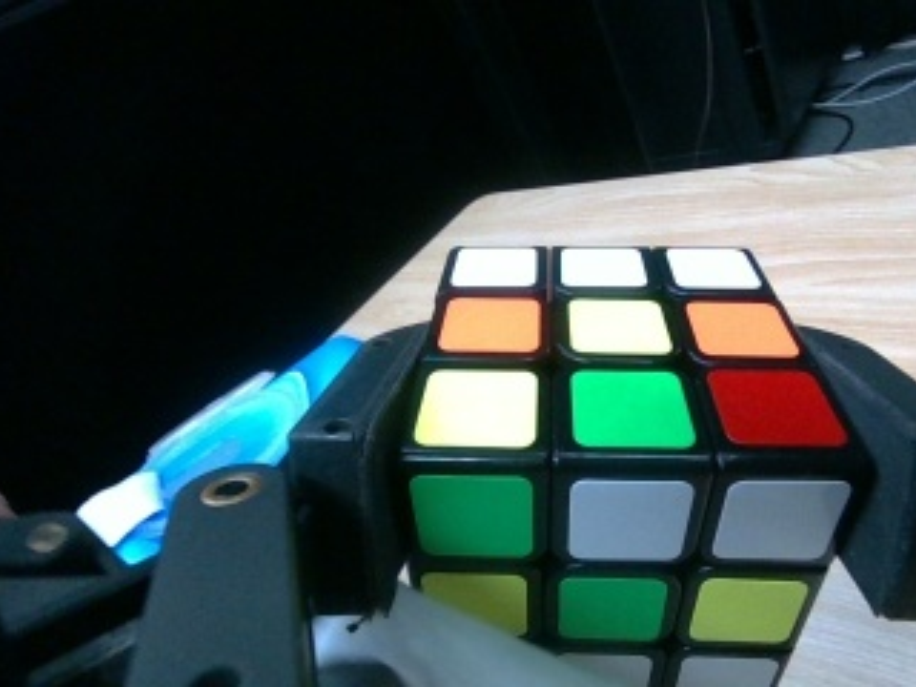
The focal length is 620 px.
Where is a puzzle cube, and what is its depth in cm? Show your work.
Position in the image: (625, 430)
Endpoints: (402, 466), (868, 466)
Apparent size = 868 − 402 = 466 px
True size ≈ 5.6 cm
Distance = focal length × true size ÷ apparent size = 620 × 5.6 ÷ 466 = 7.5 cm
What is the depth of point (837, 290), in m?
0.327
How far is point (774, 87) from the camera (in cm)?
155.5
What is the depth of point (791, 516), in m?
0.077
